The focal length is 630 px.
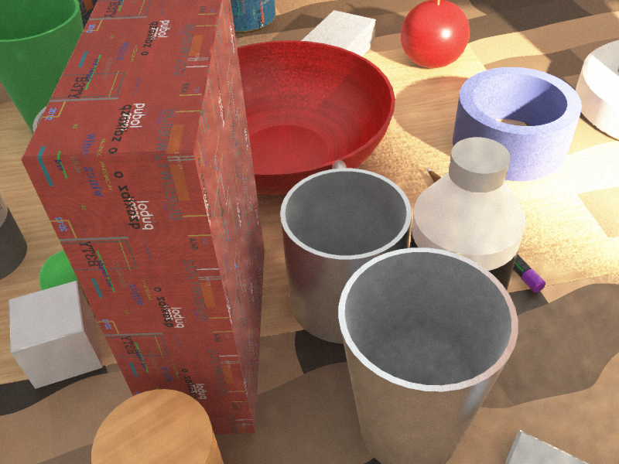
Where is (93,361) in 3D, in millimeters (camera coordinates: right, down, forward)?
(-139, 83, 407)

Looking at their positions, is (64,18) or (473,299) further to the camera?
(64,18)

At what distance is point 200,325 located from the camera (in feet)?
0.984

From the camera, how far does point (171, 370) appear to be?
32.7 cm

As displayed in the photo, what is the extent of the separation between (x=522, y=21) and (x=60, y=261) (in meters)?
0.559

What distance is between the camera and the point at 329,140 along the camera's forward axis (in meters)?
0.566

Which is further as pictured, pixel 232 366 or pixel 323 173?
pixel 323 173

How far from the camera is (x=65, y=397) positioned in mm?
402

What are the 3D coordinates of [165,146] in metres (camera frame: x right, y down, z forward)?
(-0.052, -0.031, 0.227)

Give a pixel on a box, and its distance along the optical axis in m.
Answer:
(160, 199), 0.241 m

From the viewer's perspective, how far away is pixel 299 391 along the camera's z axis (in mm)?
398

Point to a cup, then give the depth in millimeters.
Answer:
(423, 342), 367 millimeters

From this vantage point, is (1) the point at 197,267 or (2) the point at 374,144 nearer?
(1) the point at 197,267

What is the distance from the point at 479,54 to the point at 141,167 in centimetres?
52.4

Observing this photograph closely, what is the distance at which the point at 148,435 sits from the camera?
0.978 feet

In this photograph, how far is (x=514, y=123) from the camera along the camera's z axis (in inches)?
22.85

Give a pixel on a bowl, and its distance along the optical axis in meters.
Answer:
[310, 110], 0.591 meters

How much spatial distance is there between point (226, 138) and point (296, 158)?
0.814 ft

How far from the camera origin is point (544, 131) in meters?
0.493

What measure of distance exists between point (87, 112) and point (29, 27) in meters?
0.396
